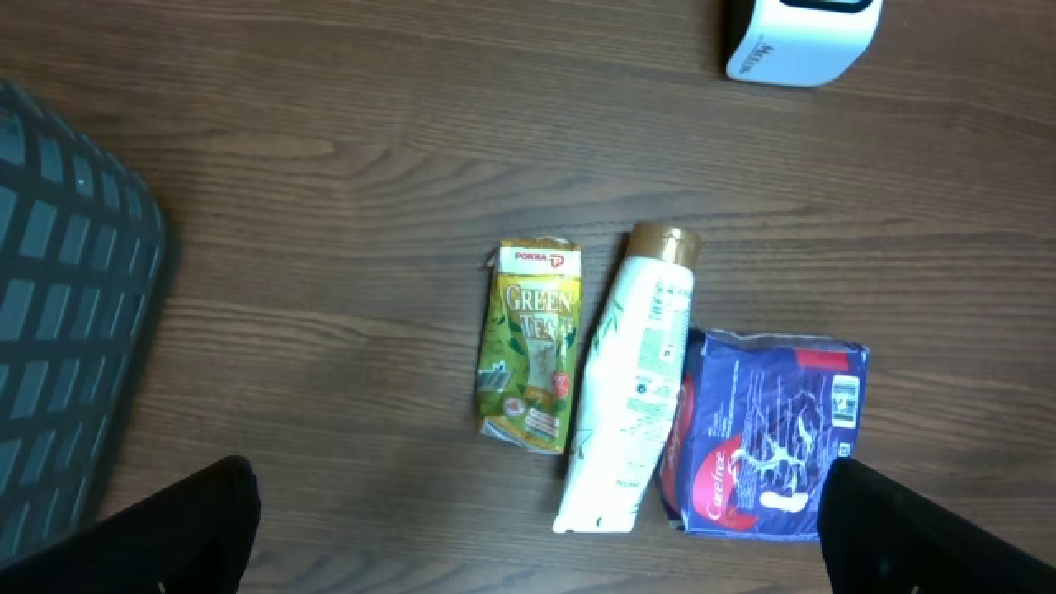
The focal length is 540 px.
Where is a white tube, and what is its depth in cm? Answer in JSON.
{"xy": [632, 373], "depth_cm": 35.5}
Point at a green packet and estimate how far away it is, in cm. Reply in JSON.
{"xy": [530, 347], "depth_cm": 34.0}
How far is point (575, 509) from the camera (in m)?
0.34
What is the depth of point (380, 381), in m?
0.37
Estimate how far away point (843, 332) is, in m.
0.41
